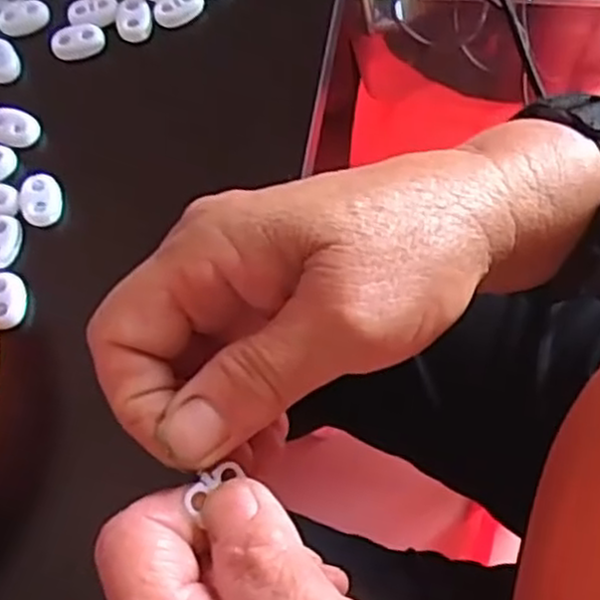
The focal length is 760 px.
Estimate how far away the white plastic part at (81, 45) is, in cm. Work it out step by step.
Edge pixels: (50, 46), (105, 39)
Real span ≈ 2.4 cm
Apparent span = √((105 − 50)² + (46 − 39)²) = 55 px
Depth = focal length × real span / apparent span = 760 × 2.4 / 55 = 33.2 cm
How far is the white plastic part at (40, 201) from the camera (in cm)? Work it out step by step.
Edge pixels: (40, 173), (40, 228)
Real span ≈ 2.2 cm
Apparent span = 228 − 173 = 55 px
Depth = focal length × real span / apparent span = 760 × 2.2 / 55 = 30.4 cm
